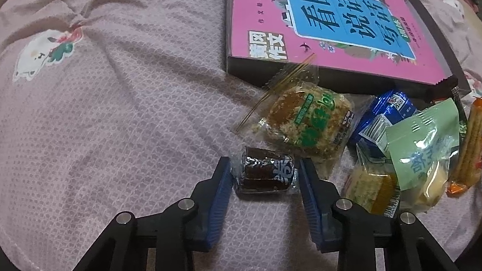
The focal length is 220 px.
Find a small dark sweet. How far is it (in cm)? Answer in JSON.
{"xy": [267, 171], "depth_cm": 10.6}
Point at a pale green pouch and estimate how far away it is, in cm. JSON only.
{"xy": [418, 139], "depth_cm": 10.7}
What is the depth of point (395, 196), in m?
0.11
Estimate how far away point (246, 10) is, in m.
0.18
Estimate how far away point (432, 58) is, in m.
0.24
